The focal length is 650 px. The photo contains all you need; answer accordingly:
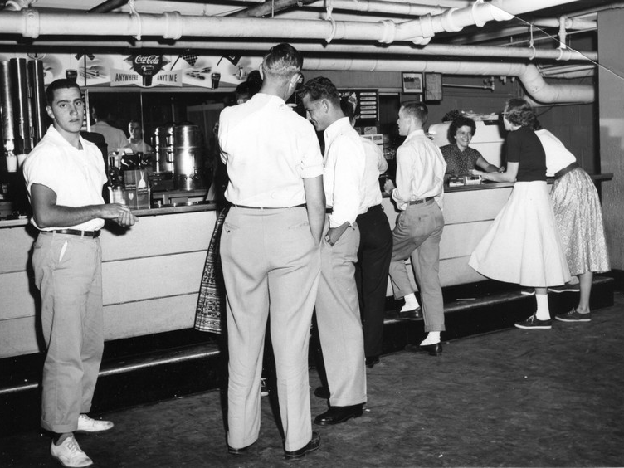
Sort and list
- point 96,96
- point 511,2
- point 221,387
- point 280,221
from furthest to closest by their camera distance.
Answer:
point 96,96, point 511,2, point 221,387, point 280,221

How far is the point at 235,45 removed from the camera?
6.96 meters

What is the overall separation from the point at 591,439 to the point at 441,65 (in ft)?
22.1

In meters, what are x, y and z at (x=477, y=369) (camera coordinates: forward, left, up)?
(4.39, -1.11, -0.91)

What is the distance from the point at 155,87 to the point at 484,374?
5.65m

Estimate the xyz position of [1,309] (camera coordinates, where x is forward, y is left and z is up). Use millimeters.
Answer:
(3934, 1871, -452)

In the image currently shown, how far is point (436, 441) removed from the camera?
326 cm

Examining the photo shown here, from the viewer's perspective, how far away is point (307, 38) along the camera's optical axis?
20.2ft

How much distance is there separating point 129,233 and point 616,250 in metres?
5.03

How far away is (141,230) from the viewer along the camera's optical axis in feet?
14.1

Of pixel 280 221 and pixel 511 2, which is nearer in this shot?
pixel 280 221

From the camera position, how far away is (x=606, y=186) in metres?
6.88

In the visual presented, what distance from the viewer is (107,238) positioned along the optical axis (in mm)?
4208

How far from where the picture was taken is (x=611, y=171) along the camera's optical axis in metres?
6.80

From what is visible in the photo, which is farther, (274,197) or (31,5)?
(31,5)

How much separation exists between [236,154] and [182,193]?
14.1 ft

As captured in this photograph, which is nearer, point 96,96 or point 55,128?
point 55,128

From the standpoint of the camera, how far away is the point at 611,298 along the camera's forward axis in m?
6.14

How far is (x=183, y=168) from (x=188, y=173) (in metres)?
0.18

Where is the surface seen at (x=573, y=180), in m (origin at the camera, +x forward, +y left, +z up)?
(5.66, -2.26, 0.46)

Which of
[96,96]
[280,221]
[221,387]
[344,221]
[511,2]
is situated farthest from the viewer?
[96,96]

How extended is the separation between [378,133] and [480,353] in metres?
5.67

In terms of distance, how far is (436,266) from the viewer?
15.5 feet
